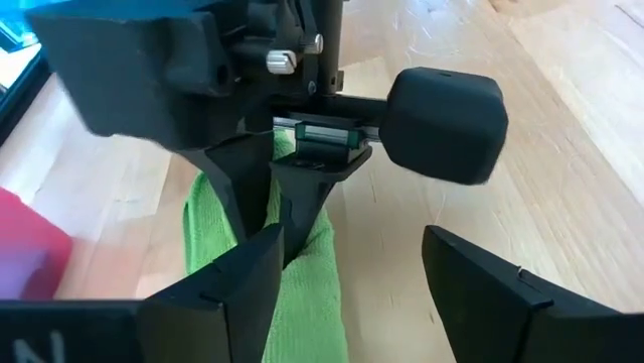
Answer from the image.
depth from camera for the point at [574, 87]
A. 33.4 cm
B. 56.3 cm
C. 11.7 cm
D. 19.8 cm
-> D.
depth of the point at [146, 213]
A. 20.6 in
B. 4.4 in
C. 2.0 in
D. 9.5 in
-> D.
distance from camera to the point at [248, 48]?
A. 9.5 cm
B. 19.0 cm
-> A.
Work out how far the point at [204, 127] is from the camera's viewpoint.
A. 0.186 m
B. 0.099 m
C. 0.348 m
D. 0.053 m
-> B.
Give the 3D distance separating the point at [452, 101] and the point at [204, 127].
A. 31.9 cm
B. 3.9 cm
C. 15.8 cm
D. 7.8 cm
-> D.
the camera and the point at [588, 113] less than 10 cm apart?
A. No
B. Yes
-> A.
